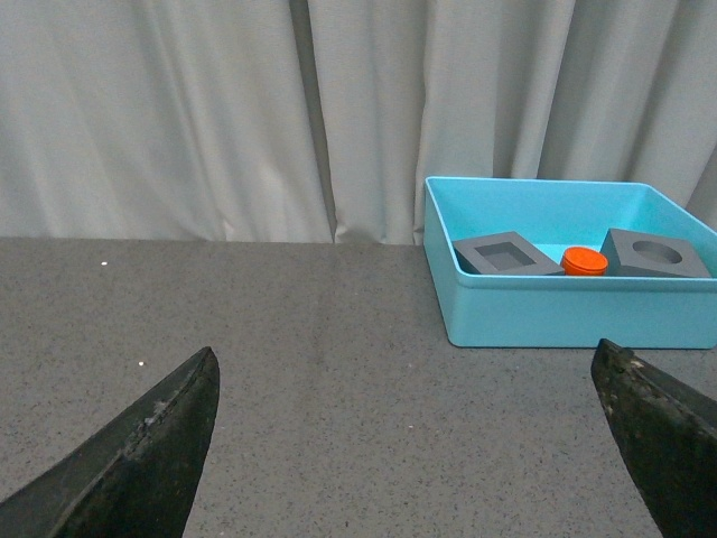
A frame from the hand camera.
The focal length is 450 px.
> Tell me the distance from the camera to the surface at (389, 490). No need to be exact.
348 mm
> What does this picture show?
Two dark gripper fingers reach over a speckled grey-brown surface, with a light blue bin holding two grey blocks and a small orange round object in front of a pale curtain.
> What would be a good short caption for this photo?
Blue bin on a speckled surface
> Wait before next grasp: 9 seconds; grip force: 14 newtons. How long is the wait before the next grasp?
9 seconds
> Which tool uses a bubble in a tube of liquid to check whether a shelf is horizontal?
A spirit level
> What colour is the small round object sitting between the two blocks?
The small round object is orange.
